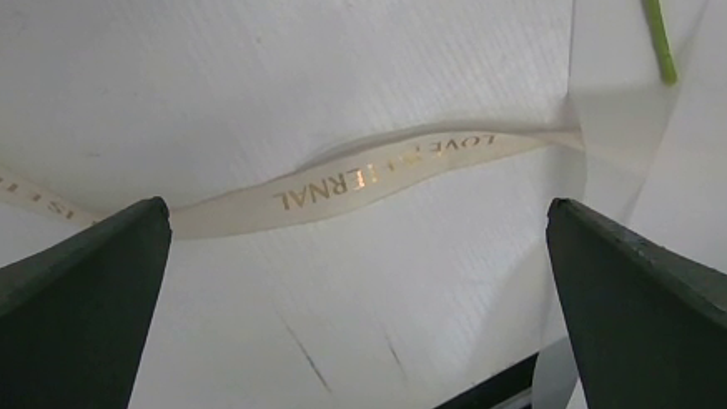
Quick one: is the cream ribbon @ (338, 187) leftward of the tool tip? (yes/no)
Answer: Yes.
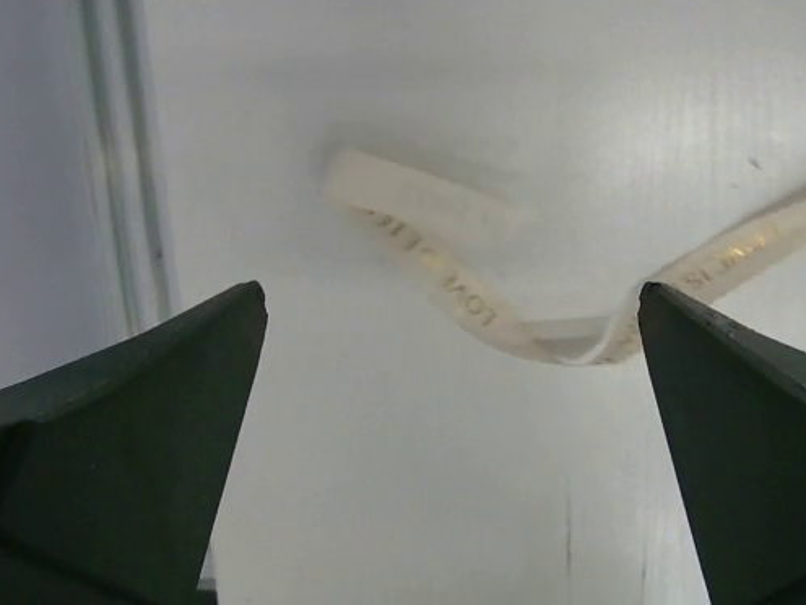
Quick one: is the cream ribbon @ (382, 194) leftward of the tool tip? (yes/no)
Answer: Yes.
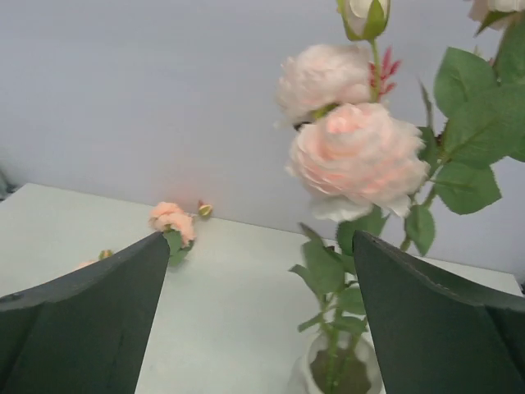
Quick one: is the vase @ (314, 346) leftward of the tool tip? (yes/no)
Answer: No.
